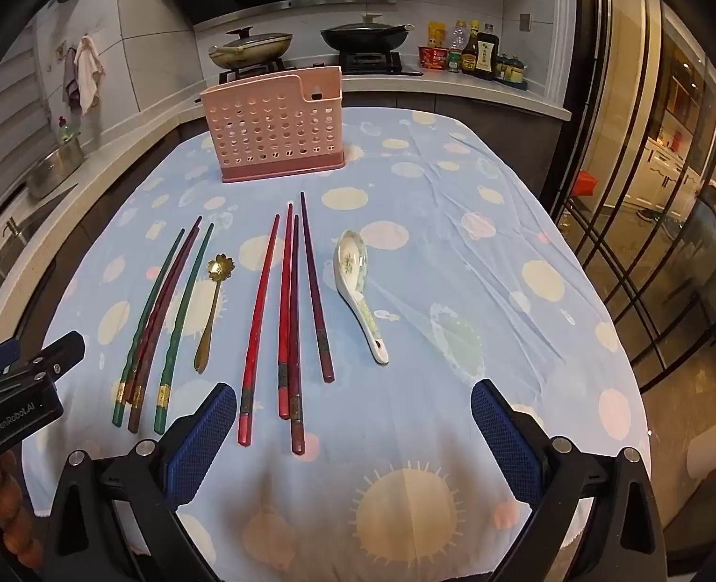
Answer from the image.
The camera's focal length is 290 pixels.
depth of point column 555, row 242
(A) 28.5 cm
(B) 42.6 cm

A

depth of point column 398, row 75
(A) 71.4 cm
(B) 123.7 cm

A

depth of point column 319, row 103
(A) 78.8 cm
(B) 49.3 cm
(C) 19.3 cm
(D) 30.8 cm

D

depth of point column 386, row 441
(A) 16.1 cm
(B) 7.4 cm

A

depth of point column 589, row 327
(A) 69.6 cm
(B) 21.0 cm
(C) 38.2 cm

B

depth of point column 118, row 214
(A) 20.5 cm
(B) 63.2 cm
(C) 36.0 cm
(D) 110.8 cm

C

